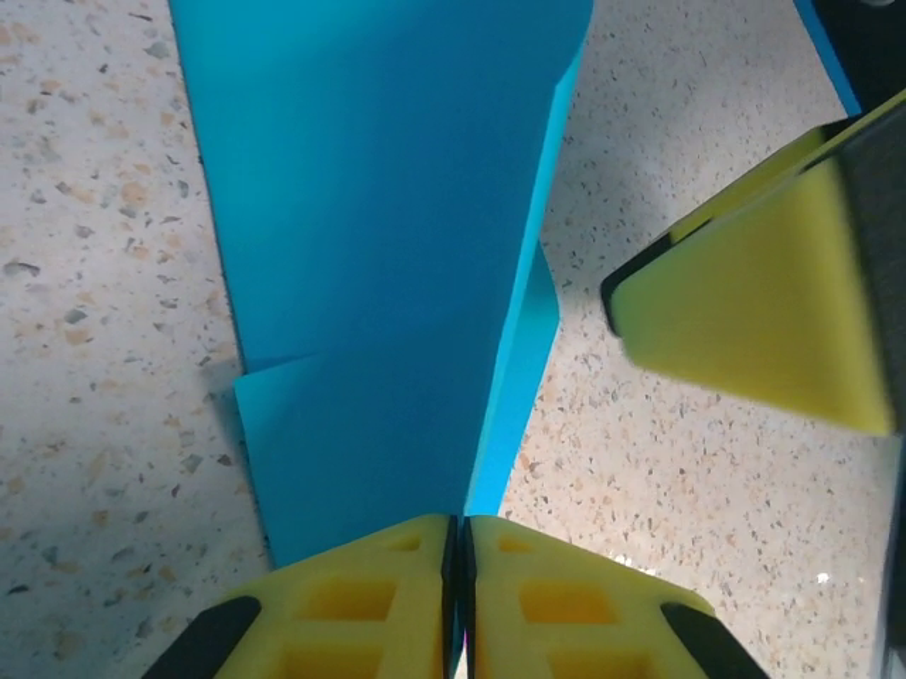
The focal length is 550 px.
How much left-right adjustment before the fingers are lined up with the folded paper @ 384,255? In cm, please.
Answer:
1.8 cm left
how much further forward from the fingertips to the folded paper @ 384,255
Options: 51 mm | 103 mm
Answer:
51 mm
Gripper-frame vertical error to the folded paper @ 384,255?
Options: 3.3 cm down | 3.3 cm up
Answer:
3.3 cm up
